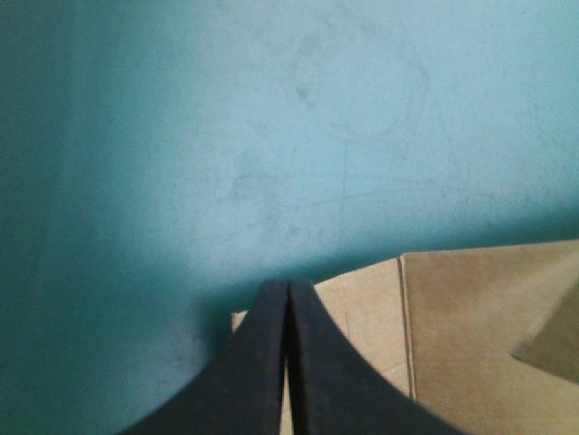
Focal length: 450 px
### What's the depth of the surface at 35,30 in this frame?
That's 225 millimetres.

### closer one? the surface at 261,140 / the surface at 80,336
The nearer one is the surface at 80,336.

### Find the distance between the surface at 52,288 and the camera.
Its depth is about 215 millimetres.

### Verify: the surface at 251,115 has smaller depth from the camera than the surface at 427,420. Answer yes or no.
No.

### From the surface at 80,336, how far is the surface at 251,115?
~145 millimetres

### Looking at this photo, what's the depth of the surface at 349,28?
Looks like 289 millimetres.

